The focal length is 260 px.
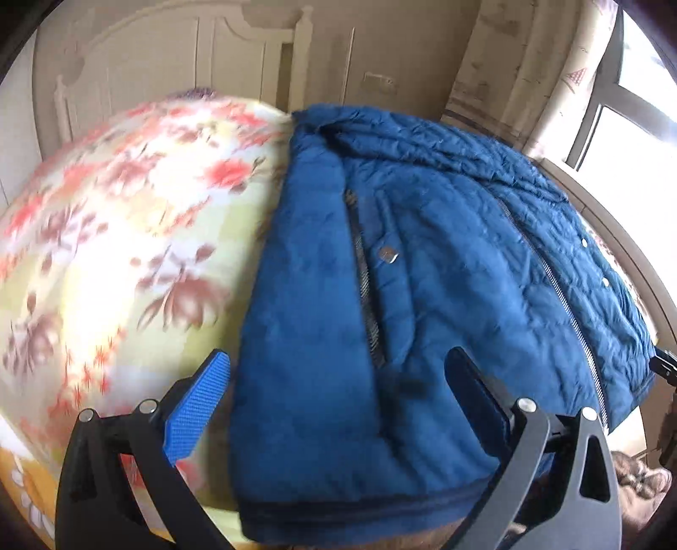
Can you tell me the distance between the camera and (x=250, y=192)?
0.249 meters

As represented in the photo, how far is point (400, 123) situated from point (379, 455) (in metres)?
0.391

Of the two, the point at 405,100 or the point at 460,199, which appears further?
the point at 405,100

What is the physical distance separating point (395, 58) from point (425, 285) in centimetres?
127.1

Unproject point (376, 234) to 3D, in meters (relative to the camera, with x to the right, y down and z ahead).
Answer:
(0.030, -0.034, 0.198)

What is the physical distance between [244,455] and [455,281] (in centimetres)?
15.6

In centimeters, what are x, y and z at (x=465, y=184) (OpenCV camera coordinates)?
(15.3, -11.4, 27.3)

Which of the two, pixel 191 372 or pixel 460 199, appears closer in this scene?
pixel 191 372

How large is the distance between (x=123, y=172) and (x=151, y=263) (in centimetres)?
14.1

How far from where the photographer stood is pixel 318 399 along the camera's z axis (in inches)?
4.26

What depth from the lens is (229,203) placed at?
0.758 ft

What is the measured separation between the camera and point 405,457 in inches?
3.62

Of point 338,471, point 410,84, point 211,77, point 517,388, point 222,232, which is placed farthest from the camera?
point 410,84

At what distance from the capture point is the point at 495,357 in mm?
121

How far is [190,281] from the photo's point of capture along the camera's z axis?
16.2 cm

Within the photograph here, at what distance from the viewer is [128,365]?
11.2 centimetres

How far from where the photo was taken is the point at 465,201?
9.37 inches

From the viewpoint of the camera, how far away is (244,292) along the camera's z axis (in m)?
0.165

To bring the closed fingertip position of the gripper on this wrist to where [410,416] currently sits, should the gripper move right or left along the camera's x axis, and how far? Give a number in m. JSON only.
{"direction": "right", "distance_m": 0.034}

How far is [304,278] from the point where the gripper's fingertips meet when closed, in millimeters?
46

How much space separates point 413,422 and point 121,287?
8.17 inches

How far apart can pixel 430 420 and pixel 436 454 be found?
1.7cm

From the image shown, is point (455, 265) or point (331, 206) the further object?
point (331, 206)

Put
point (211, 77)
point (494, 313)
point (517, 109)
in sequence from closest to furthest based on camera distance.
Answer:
point (494, 313)
point (517, 109)
point (211, 77)

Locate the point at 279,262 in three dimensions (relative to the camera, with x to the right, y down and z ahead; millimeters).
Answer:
(-36, -11, 161)

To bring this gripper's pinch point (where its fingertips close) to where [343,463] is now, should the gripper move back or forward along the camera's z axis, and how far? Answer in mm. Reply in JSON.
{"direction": "back", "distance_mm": 43}

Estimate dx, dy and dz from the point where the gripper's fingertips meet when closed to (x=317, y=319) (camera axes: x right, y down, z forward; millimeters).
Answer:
(-11, -14, 8)
